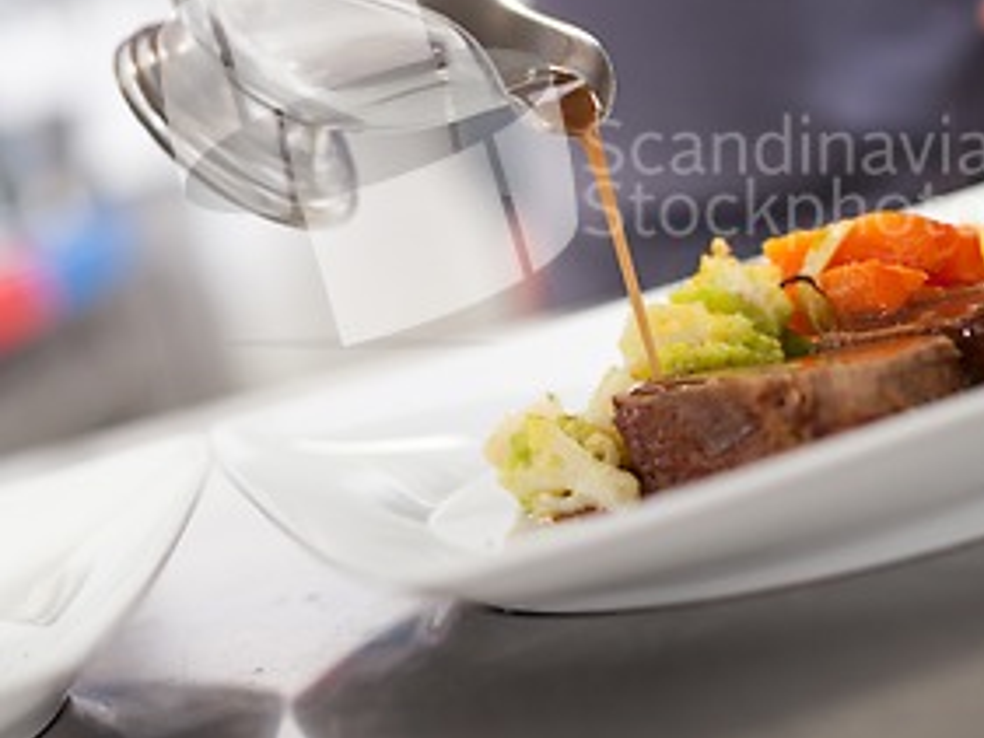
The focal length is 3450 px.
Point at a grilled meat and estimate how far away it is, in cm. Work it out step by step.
Position in the image: (775, 407)
Endpoints: (625, 442), (957, 358)
Span in pixels = √((957 - 625)² + (442 - 358)²) = 342 px
True span ≈ 9.5 cm
Distance from the camera = focal length × true span / span in pixels = 3450 × 9.5 / 342 = 95.8 cm
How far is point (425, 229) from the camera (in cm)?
98.6
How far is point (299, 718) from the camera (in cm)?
96.6
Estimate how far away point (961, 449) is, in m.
0.912
